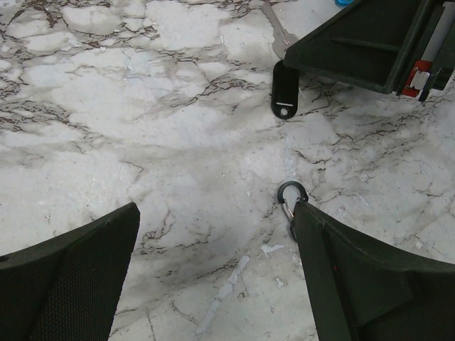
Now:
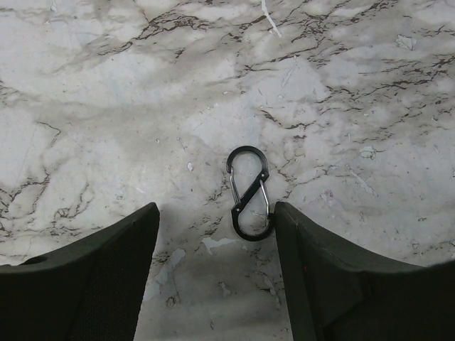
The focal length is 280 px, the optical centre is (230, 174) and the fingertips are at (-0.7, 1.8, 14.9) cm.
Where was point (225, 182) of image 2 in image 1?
[274, 203]
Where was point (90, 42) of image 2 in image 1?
[163, 96]
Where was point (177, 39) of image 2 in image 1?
[232, 96]
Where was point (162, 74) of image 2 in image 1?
[223, 123]
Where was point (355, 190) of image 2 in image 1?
[358, 205]
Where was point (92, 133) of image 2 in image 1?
[170, 170]
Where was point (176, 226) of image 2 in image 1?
[241, 239]
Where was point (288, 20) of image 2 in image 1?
[308, 86]
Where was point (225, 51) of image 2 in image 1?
[267, 107]
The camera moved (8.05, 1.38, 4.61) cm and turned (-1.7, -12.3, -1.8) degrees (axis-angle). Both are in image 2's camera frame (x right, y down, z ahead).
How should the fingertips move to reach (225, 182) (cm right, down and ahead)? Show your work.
Same point in image 1: (274, 203)
Lens distortion: small
With the camera's turn undone = (274, 203) rotated by (1.7, 12.3, 1.8) degrees = (338, 198)
Disparity in x = 338 - 225 = 113 px
Pixels from centre = 338 - 230 = 108 px
Depth = (focal length * move right - pixels from centre * move ahead) / disparity = (280 * 8.05 - 108 * 4.61) / 113 = (2254 - 497.88) / 113 = 1756.12 / 113 = 15.5 cm
Right of the camera = (x - centre x) * depth / focal length = (225 - 230) * 15.5 / 280 = -0.3 cm
Down from the camera = (y - centre y) * depth / focal length = (182 - 174) * 15.5 / 280 = 0.4 cm
From the fingertips = (right, down, depth) - fingertips = (-0.3, 0.4, 15.5) - (-0.7, 1.8, 14.9) = (0.4, -1.4, 0.6) cm
Between the fingers? maybe
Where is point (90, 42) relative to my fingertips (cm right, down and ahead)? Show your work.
Same point in image 1: (163, 96)
Lens distortion: small
With the camera's turn undone = (163, 96) rotated by (1.7, 12.3, 1.8) degrees = (227, 88)
Disparity in x = 227 - 90 = 137 px
Pixels from centre = 227 - 230 = -3 px
Depth = (focal length * move right - pixels from centre * move ahead) / disparity = (280 * 8.05 - (-3) * 4.61) / 137 = (2254 - (-13.83)) / 137 = 2267.83 / 137 = 16.6 cm
Right of the camera = (x - centre x) * depth / focal length = (90 - 230) * 16.6 / 280 = -8.3 cm
Down from the camera = (y - centre y) * depth / focal length = (42 - 174) * 16.6 / 280 = -7.8 cm
From the fingertips = (right, down, depth) - fingertips = (-8.3, -7.8, 16.6) - (-0.7, 1.8, 14.9) = (-7.6, -9.6, 1.7) cm
Between the fingers? no
